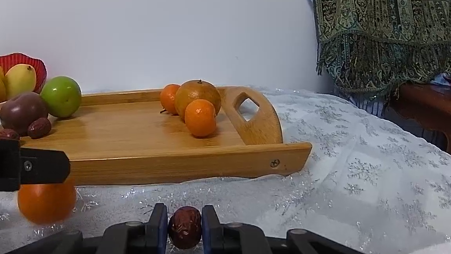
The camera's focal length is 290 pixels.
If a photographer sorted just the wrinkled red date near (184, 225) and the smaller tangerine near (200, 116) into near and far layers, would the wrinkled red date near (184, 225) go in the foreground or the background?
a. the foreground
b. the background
a

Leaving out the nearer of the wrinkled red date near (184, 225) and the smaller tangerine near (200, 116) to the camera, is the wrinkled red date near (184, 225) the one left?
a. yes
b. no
b

